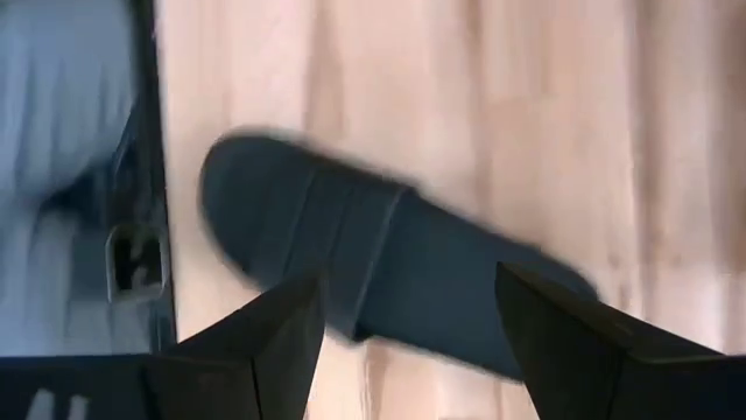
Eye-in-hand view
### What's the z-distance of the black slide at pixel column 307, row 215 from the camera? Roughly is fine.
20 centimetres.

### What's the sideways correction so the jaws line up with the black slide at pixel column 307, row 215? Roughly is fine.
It comes to 5 centimetres to the left.

